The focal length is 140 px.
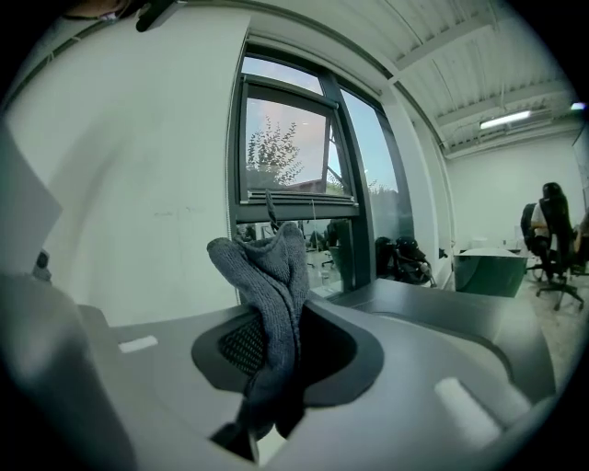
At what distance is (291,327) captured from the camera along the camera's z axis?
82 millimetres

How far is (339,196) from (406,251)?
0.853 meters

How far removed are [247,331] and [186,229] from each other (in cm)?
26.0

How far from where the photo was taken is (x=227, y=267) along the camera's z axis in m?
0.086

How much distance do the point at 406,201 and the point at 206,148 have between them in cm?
177.6

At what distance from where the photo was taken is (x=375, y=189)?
1.081 meters

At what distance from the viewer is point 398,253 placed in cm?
104.3

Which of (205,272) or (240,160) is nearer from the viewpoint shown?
(205,272)

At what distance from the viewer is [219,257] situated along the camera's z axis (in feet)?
0.288

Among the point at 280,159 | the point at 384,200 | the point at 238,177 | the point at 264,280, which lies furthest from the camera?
the point at 384,200

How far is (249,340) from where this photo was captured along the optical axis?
71 millimetres

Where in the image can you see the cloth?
(272, 294)

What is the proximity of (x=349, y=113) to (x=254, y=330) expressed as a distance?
52.46 inches

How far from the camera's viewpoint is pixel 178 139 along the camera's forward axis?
0.759 feet

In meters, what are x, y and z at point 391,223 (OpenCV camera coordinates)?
(1.006, -0.086, 1.209)

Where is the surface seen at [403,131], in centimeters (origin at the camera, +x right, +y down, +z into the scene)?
(123.2, -110.1, 106.6)

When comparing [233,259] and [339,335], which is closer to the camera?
[339,335]

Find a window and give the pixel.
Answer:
[285,147]

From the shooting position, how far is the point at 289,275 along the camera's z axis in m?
0.093
